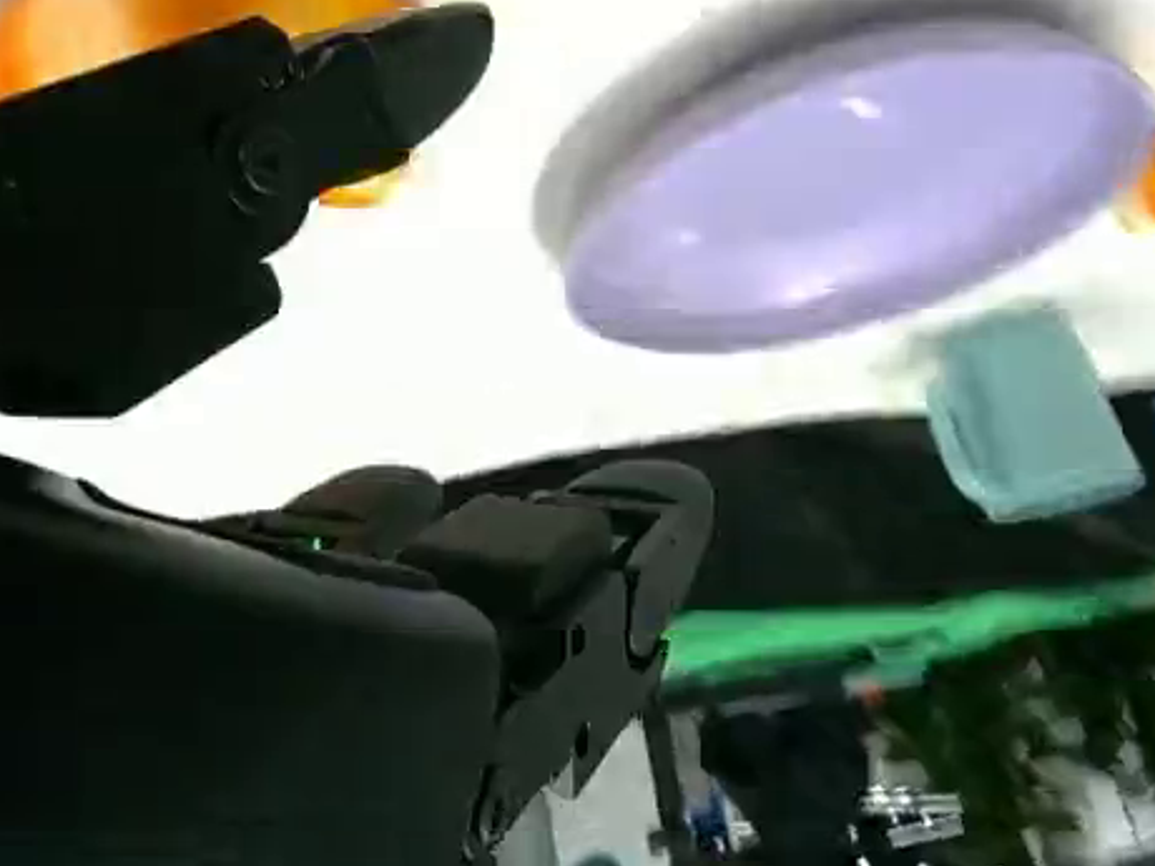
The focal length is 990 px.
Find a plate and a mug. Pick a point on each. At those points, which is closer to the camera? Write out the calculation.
Plate: pixel (844, 192), depth: about 36.0 cm
Mug: pixel (1023, 415), depth: about 51.4 cm
Compare the depths: 36.0 < 51.4
Answer: plate
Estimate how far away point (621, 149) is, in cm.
30.7
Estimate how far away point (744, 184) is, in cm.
33.8
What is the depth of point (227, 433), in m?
0.493
